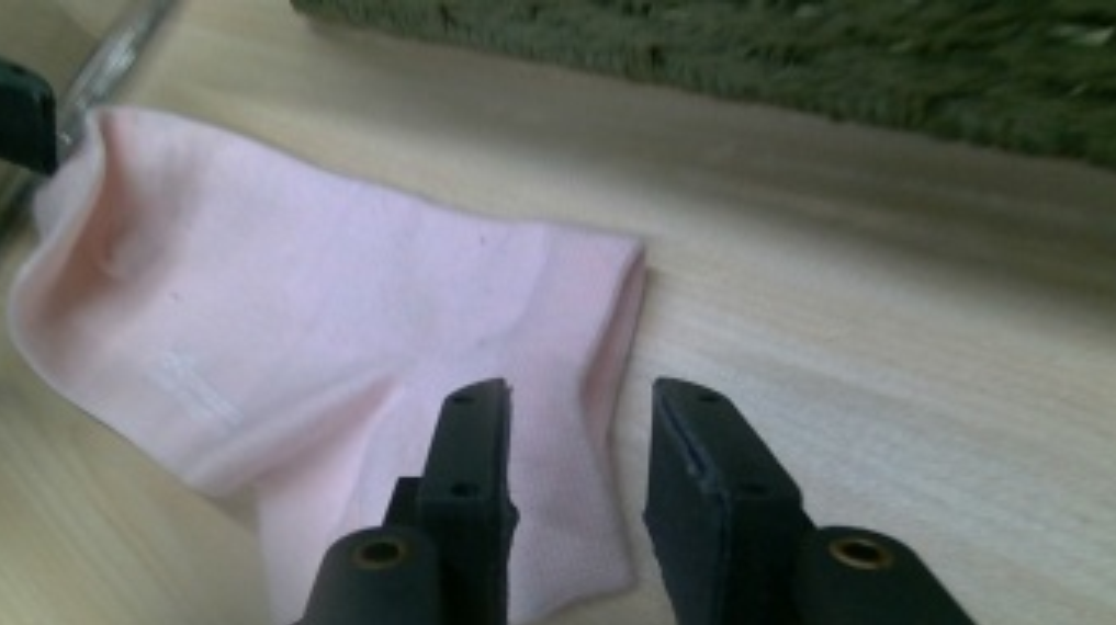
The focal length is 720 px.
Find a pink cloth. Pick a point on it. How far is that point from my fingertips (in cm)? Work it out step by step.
Where the fingertips would meet: pixel (575, 434), depth ≈ 11.2 cm
Pink cloth: pixel (261, 304), depth ≈ 17.1 cm
Forward = object depth - fingertip depth = 17.1 - 11.2 = 5.9 cm
Right of the fingertips ≈ -7.0 cm
Down from the fingertips ≈ -2.8 cm
Distance = √(forward² + right² + down²) = √(5.9² + (-7.0)² + (-2.8)²) = 9.6 cm
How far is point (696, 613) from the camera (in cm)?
8.0
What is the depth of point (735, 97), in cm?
13.9
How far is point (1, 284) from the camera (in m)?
0.215
